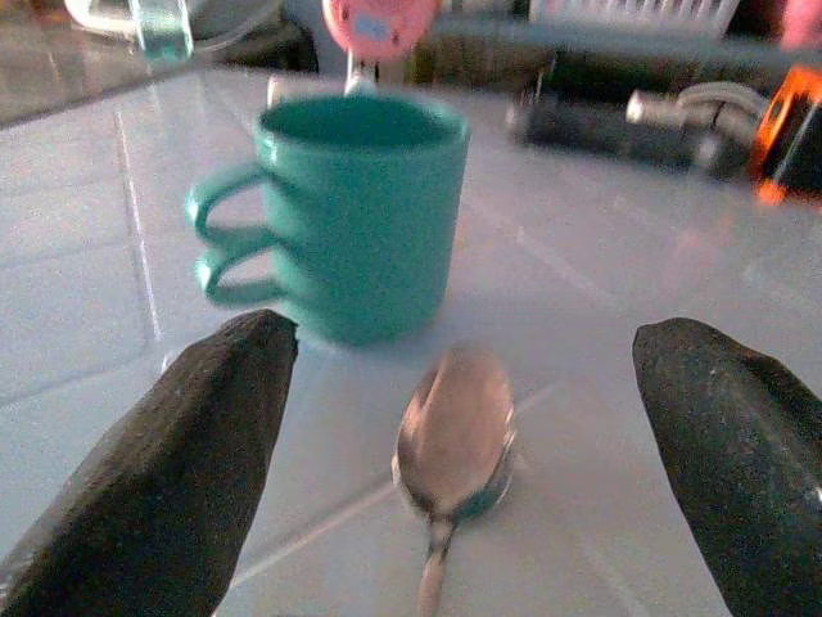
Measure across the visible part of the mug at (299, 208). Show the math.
True span ≈ 9.6 cm
Opposite edges: (190, 191), (454, 232)
Span in the image = sqrt((454 - 190)^2 + (232 - 191)^2) = 267 px
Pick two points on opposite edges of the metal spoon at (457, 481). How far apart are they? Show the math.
True span ≈ 3.8 cm
Opposite edges: (394, 476), (506, 486)
Span in the image = sqrt((506 - 394)^2 + (486 - 476)^2) = 112 px
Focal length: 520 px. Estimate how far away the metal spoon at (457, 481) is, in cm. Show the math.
Depth = focal length * true span / span in the image = 520 * 3.8 / 112 = 17.6 cm
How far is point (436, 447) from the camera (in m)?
0.166
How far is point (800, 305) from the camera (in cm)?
29.0
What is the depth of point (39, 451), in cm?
17.2
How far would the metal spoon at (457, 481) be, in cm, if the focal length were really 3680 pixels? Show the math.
Depth = focal length * true span / span in the image = 3680 * 3.8 / 112 = 124.9 cm
